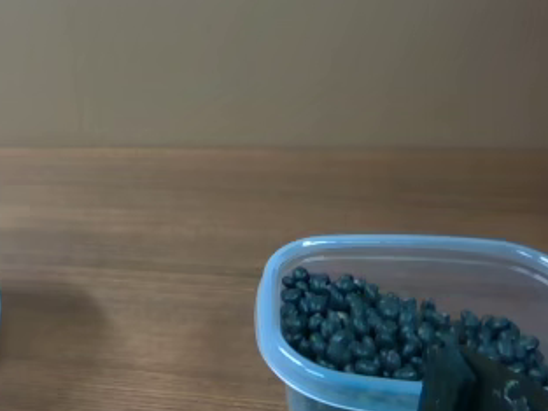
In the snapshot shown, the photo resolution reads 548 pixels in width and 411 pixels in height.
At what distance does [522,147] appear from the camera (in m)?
0.634

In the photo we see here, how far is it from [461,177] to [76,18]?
1.359 feet

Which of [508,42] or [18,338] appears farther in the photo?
[508,42]

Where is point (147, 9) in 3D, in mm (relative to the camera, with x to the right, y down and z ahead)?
(-129, -201, 559)

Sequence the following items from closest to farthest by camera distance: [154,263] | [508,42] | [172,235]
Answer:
[154,263] < [172,235] < [508,42]

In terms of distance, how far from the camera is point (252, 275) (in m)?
0.429

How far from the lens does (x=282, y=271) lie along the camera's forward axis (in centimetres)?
31.7

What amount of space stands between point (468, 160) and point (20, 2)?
1.601 feet

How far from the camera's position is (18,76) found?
0.591m

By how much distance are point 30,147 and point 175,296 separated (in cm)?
33.4

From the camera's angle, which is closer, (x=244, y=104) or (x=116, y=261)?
(x=116, y=261)

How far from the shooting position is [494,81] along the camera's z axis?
0.602 m

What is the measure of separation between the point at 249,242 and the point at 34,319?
17.8 cm

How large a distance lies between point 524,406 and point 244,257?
37.1 centimetres

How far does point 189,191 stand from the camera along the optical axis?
54.1 centimetres

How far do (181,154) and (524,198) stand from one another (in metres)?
0.325

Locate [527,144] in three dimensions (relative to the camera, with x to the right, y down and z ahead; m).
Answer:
(0.254, -0.065, 0.636)

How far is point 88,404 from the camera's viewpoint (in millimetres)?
317

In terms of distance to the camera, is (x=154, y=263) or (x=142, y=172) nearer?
(x=154, y=263)

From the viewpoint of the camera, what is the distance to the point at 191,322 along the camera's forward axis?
0.382 meters

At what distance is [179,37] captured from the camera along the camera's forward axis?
0.574 m

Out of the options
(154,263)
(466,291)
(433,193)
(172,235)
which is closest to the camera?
(466,291)

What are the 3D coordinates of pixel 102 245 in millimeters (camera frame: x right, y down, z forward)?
(-142, 34, 456)
